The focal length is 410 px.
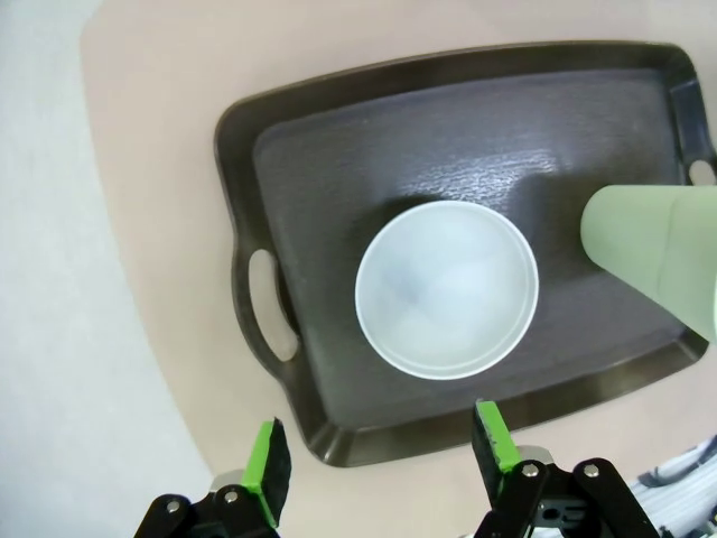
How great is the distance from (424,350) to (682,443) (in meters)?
0.470

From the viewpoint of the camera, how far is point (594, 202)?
11.16 inches

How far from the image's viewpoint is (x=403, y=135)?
0.893 feet

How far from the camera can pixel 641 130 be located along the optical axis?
0.281 meters

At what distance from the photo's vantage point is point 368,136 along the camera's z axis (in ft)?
0.888

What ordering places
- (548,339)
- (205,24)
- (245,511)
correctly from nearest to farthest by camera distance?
(245,511)
(205,24)
(548,339)

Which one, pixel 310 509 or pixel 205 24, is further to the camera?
pixel 310 509

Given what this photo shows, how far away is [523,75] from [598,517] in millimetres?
294

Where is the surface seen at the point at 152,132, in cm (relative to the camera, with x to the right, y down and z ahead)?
(-14.5, -10.5, 25.9)

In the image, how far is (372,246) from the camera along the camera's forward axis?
0.871ft

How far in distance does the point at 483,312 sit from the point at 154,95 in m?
0.289

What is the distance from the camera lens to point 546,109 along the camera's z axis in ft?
0.895

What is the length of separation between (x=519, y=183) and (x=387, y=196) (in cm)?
10.4

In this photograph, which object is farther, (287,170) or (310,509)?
(310,509)

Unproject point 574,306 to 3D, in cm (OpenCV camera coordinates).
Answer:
(19.4, 2.5, 31.9)

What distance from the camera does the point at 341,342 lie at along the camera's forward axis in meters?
0.310

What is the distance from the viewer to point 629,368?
12.90 inches

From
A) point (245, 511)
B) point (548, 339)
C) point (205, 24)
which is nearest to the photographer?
point (245, 511)

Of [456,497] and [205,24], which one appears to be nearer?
[205,24]

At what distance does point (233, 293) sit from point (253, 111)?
5.09 inches

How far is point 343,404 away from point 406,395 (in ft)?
0.172

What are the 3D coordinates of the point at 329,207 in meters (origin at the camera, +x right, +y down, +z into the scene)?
(-0.015, -0.049, 0.283)

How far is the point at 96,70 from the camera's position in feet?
0.791
